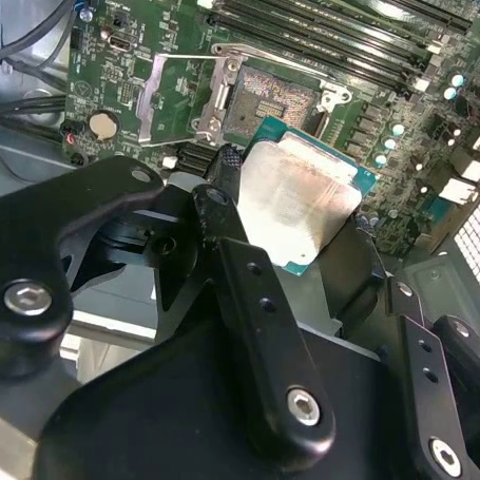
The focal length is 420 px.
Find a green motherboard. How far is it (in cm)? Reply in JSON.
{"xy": [381, 63], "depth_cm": 28.2}
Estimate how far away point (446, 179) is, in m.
0.306
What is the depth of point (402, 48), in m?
0.275
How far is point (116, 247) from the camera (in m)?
0.102
